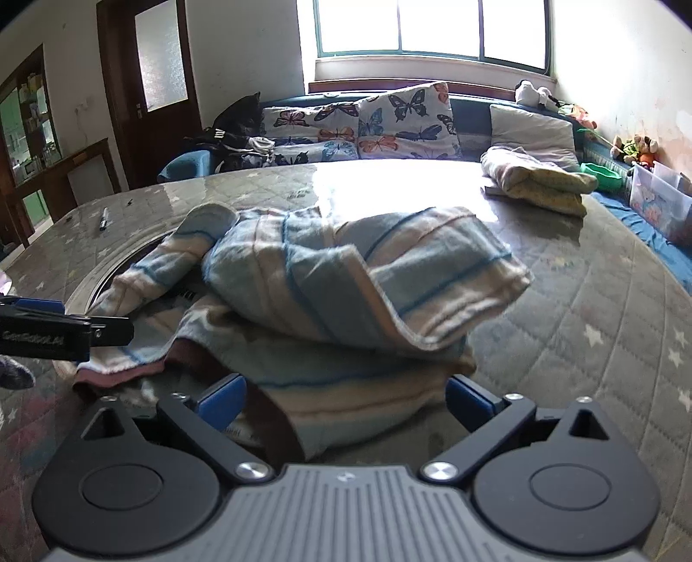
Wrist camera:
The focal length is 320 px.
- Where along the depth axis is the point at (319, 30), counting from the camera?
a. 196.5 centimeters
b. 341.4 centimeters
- a
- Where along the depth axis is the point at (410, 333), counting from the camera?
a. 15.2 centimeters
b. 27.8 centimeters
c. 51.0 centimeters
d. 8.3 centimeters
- a
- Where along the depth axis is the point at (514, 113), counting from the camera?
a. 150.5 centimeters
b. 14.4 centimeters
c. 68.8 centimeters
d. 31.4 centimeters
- a
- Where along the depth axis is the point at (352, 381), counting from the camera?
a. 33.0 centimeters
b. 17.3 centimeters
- b
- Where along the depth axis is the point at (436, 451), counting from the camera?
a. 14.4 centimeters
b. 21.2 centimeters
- a
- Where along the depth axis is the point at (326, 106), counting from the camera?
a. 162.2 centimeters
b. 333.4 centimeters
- a
